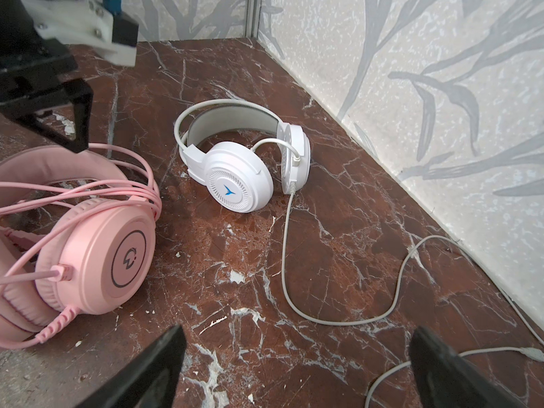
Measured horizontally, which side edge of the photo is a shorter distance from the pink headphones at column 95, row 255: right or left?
left
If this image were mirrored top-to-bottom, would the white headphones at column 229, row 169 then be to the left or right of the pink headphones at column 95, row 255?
right
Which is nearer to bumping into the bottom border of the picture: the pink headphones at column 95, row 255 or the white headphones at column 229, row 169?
the pink headphones
